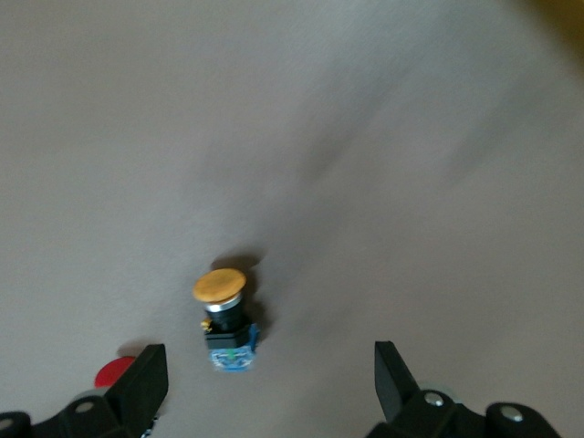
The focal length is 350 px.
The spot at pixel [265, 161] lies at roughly 25 centimetres from the camera.
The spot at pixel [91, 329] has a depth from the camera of 31 centimetres.
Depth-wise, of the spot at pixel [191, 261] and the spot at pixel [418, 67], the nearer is the spot at pixel [418, 67].
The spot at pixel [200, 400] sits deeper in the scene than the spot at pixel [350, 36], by 11 centimetres.
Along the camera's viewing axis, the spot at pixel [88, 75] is 24 centimetres out.
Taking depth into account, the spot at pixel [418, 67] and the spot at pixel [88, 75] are 22 centimetres apart.
